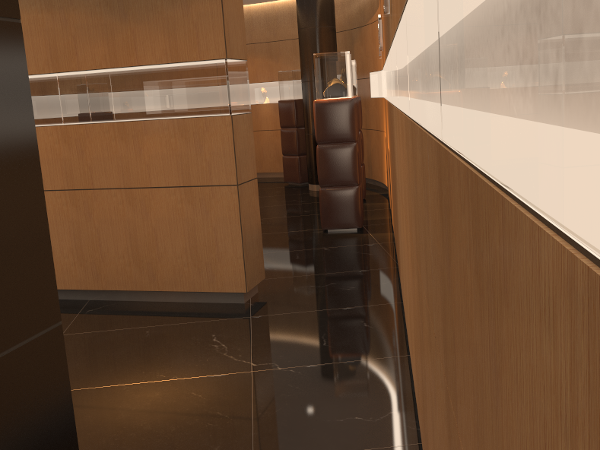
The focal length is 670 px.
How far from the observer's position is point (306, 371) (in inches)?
153

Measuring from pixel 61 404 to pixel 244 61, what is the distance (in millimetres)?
3599

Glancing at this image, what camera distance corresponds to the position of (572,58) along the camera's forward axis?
422 millimetres

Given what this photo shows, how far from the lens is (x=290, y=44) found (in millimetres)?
12507

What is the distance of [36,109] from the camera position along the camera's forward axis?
17.7 feet

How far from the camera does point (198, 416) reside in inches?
135

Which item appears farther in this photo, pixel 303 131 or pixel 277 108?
pixel 277 108

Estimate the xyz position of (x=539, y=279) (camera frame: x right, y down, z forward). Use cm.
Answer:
(19, 4, 52)

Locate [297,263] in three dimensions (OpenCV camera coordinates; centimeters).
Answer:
(-2, 36, 638)

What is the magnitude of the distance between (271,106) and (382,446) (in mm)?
10557

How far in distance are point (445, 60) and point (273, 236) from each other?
6576 mm

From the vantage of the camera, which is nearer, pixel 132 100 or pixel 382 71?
pixel 132 100

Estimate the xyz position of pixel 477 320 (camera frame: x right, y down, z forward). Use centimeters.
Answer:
(24, 13, 90)

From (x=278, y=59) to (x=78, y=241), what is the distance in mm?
8032

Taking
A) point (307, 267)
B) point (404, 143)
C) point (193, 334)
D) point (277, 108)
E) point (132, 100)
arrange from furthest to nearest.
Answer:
1. point (277, 108)
2. point (307, 267)
3. point (132, 100)
4. point (193, 334)
5. point (404, 143)

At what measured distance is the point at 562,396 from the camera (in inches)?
18.6

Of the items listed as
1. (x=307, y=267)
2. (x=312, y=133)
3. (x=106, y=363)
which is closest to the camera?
(x=106, y=363)

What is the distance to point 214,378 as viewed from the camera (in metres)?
3.88

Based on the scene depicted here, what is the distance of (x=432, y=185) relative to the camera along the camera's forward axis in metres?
1.55

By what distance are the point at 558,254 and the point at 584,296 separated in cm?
6

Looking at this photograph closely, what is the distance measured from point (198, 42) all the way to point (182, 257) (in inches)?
64.3

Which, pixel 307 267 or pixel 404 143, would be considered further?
pixel 307 267

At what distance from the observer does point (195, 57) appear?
490 centimetres
